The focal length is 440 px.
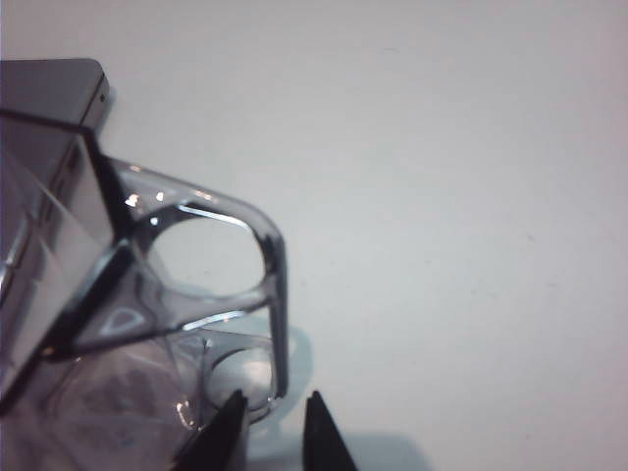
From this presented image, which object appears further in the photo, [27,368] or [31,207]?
[31,207]

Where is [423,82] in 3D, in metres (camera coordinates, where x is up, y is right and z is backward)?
(0.089, 0.061, -0.262)

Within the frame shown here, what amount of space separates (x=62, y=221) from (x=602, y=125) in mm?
275

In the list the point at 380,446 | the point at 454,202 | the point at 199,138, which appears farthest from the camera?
the point at 199,138

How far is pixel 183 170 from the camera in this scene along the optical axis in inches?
8.95

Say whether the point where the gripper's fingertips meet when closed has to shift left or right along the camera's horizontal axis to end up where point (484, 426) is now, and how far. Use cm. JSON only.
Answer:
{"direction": "right", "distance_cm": 6.5}

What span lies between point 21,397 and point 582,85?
12.24 inches

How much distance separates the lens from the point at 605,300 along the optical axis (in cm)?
17.9

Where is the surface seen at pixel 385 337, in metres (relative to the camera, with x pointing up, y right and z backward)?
(-0.040, 0.025, -0.173)

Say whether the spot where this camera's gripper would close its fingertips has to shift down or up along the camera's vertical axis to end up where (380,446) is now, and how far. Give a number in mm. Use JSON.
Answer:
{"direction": "down", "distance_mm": 35}

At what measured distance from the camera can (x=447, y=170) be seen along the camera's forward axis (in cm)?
22.2

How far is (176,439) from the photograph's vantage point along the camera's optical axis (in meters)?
0.154

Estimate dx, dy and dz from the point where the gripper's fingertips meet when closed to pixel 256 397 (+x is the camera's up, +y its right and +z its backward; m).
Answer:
(-0.022, -0.014, -0.066)

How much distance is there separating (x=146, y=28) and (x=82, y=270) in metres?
0.192

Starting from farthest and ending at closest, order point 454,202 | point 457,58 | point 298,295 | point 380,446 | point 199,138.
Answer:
point 457,58, point 199,138, point 454,202, point 298,295, point 380,446

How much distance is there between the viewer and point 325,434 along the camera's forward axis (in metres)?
0.083

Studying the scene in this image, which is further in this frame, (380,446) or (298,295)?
(298,295)

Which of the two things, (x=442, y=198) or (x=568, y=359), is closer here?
(x=568, y=359)

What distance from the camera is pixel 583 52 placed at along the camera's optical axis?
0.274 m

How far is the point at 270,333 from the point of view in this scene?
0.176 m

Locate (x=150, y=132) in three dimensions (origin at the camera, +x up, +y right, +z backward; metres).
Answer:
(0.055, -0.092, -0.244)

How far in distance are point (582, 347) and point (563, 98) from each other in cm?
14.8

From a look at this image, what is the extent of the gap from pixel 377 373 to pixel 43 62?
24.6 centimetres

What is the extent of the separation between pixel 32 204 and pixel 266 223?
100 mm

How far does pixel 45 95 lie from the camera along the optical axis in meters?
0.234

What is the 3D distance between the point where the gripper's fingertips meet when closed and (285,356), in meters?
0.075

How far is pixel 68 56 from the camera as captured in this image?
0.290m
